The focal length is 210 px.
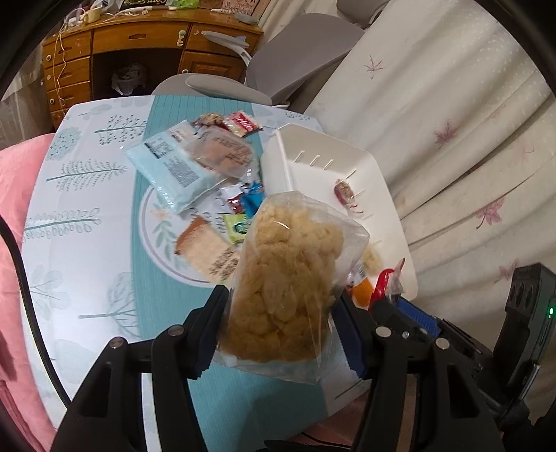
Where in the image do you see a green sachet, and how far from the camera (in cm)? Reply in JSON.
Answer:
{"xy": [238, 226], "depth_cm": 28.7}

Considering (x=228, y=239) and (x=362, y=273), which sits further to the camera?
(x=362, y=273)

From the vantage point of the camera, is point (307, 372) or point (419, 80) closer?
point (307, 372)

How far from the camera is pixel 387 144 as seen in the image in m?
0.370

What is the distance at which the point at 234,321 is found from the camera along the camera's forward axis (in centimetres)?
9.1

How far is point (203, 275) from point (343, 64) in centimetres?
55.3

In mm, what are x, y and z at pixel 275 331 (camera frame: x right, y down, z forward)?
(0, 43, 90)

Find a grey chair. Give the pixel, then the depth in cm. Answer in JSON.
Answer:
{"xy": [278, 70], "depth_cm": 55.0}

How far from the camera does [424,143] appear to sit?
0.291 meters

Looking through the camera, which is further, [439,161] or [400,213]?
[400,213]

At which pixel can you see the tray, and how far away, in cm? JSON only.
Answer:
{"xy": [313, 163], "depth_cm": 40.9}

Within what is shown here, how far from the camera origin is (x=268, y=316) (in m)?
0.091

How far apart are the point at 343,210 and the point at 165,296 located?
1.143 ft

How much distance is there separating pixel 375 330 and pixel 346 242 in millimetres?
45

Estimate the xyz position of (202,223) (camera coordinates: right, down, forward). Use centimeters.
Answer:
(-9.8, -1.6, 27.4)

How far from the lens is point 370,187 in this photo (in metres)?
0.407

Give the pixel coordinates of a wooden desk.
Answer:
(139,38)

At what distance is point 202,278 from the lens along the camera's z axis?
0.253m

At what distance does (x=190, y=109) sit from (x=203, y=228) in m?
0.271

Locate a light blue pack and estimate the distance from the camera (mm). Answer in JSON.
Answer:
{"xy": [170, 167], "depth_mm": 266}

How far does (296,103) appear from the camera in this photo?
0.610m

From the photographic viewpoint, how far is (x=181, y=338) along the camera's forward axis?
6.9 centimetres

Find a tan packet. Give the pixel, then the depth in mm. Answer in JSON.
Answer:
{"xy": [212, 250], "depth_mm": 263}
